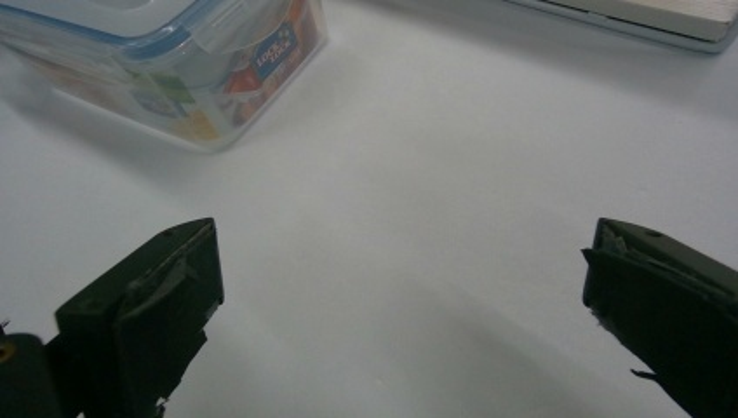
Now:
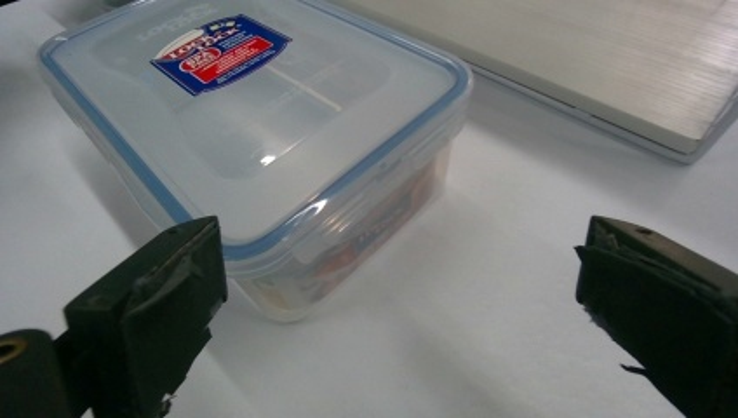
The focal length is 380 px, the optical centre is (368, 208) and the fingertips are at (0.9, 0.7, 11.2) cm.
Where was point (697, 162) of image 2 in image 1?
[727, 50]
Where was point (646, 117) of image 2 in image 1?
[655, 4]
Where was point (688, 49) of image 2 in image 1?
out of view
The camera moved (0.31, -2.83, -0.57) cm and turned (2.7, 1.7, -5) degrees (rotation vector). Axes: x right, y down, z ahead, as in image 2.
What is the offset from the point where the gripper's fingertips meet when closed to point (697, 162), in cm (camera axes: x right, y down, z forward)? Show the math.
Same point in image 1: (727, 50)
Lens distortion: small
Without the rotation = (727, 50) rotated by (-2.7, -1.7, 5) degrees = (712, 104)
Parallax in y = 104 − 162 = -58 px
Pixels from centre = 104 − 208 = -104 px
Depth = (focal length × move down − pixels from centre × move ahead) ÷ parallax = (380 × (-2.83) − (-104) × (-0.57)) ÷ (-58) = (-1075.4 − 59.28) ÷ (-58) = -1134.68 ÷ (-58) = 19.6 cm
Right of the camera = (x − centre x) × depth ÷ focal length = (697 − 368) × 19.6 ÷ 380 = 17.0 cm
Down from the camera = (y − centre y) × depth ÷ focal length = (162 − 208) × 19.6 ÷ 380 = -2.4 cm
Offset = (right, down, depth) − fingertips = (17.0, -2.4, 19.6) − (0.9, 0.7, 11.2) = (16.1, -3.1, 8.4) cm
If I closed now, would that point be between the fingertips? no
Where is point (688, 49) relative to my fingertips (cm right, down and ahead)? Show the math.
Same point in image 1: out of view, so can't triangulate
Estimated depth ≈ 23.1 cm
Right of the camera ≈ 19.7 cm
Down from the camera ≈ -9.8 cm
Offset = (right, down, depth) − fingertips = (19.7, -9.8, 23.1) − (0.9, 0.7, 11.2) = (18.8, -10.5, 11.9) cm
If I closed now, would that point be between the fingertips? no
